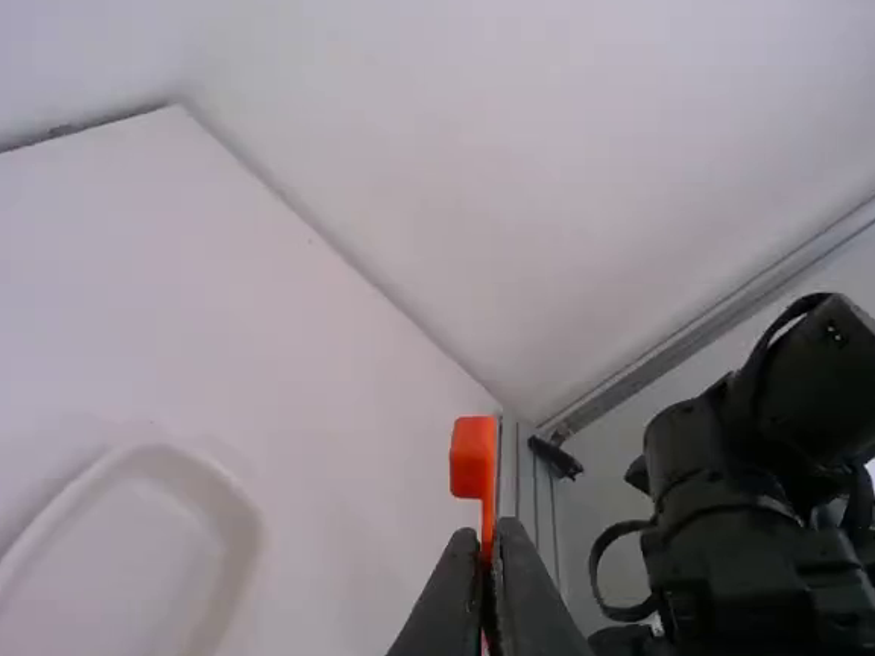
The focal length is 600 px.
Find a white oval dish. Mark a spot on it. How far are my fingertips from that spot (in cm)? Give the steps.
Where the fingertips would meet: pixel (488, 553), depth: about 9.5 cm
White oval dish: pixel (125, 551), depth: about 42.1 cm
Forward = object depth - fingertip depth = 42.1 - 9.5 = 32.6 cm
Right of the fingertips: about -25.9 cm
Down from the fingertips: about 11.9 cm
Distance = sqrt(forward^2 + right^2 + down^2) = sqrt(32.6^2 + (-25.9)^2 + 11.9^2) = 43.3 cm
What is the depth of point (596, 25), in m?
0.78
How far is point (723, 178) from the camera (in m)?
0.86
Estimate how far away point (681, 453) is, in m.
0.27
